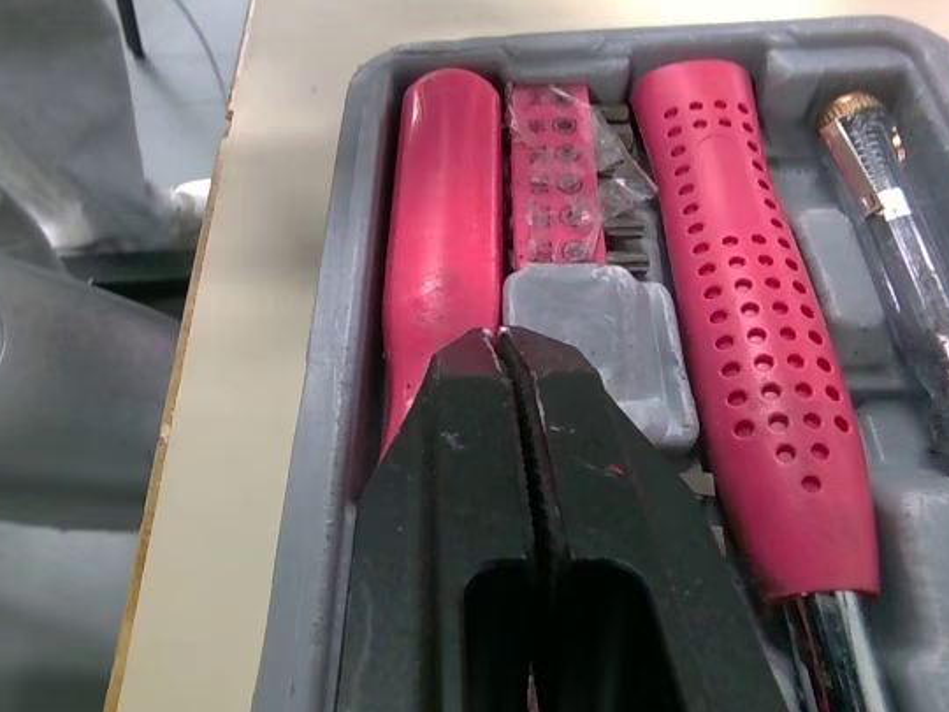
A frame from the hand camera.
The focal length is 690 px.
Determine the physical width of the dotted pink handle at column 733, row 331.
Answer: 0.022 m wide.
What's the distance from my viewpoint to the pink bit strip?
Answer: Depth: 0.123 m.
